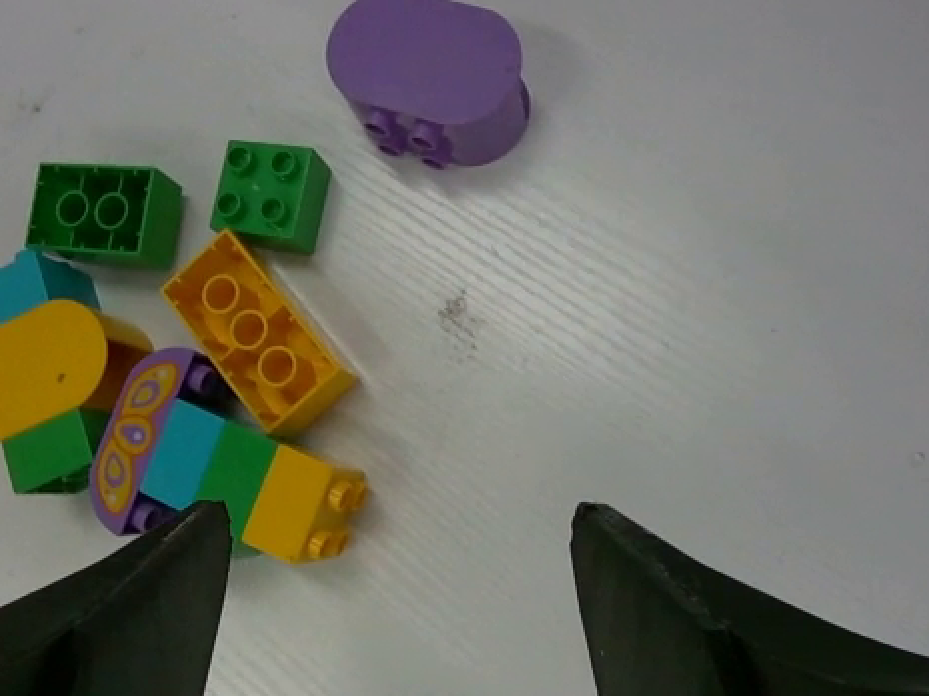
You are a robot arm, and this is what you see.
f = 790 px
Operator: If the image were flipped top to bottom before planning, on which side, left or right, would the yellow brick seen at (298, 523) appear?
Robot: Left
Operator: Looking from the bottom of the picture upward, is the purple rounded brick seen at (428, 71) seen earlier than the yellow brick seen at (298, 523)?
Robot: No
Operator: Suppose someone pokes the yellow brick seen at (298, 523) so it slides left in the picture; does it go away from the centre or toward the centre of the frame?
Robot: Away from the centre
